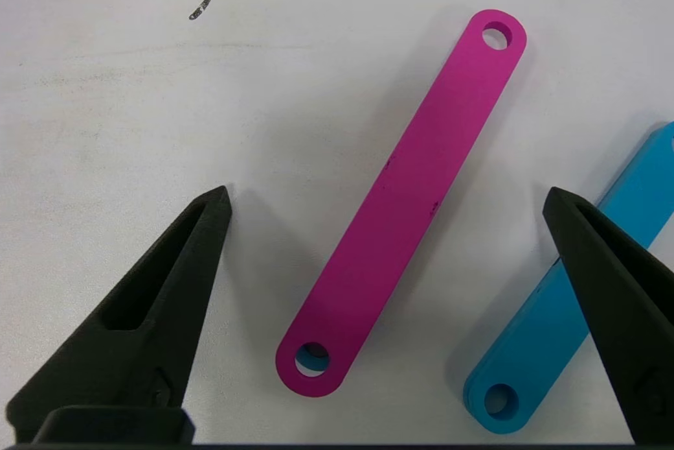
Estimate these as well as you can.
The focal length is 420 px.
**How long is the loose pink strip near (401, 204) physically?
A. 24.4 centimeters
B. 13.1 centimeters**
B.

**What's the actual width across the loose pink strip near (401, 204)?
A. 2.0 centimeters
B. 4.0 centimeters
C. 8.0 centimeters
D. 16.1 centimeters**
A.

**If I'm looking through this camera, how far away is the loose pink strip near (401, 204)?
A. 12.1 centimeters
B. 7.5 centimeters**
A.

**Determine the distance from the loose blue strip near (550, 321) to the loose pink strip near (401, 204).
A. 5.5 centimeters
B. 9.5 centimeters**
A.

